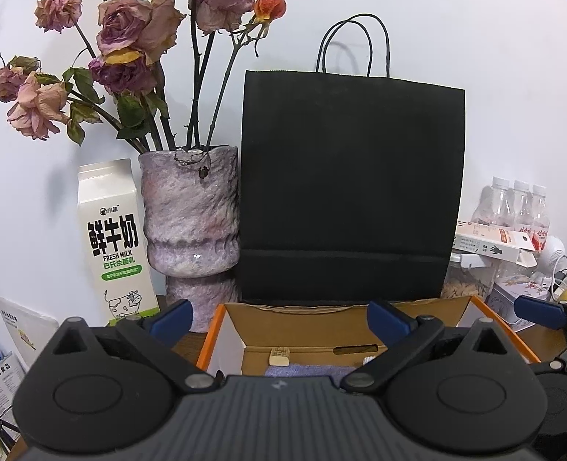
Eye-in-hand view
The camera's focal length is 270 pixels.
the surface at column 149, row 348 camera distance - 0.070 meters.
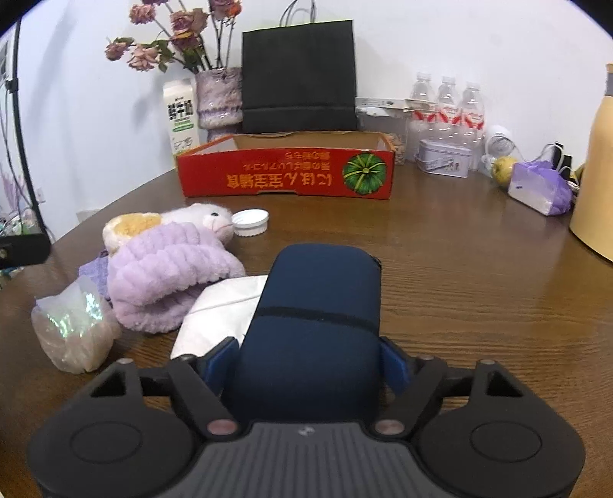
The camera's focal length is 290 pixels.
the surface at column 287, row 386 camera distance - 0.109 meters.
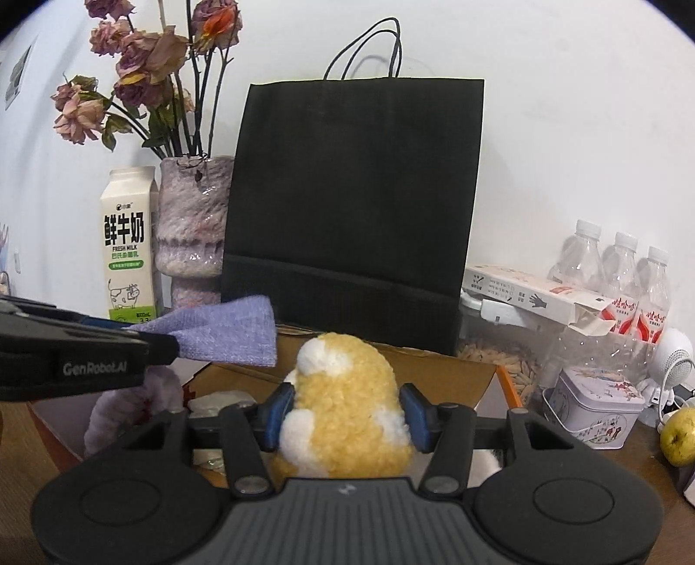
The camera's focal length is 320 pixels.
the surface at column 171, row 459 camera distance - 0.059 meters.
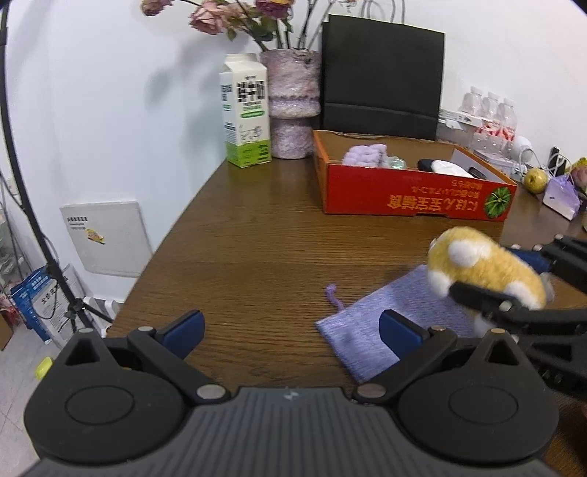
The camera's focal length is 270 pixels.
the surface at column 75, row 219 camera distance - 0.818 meters.
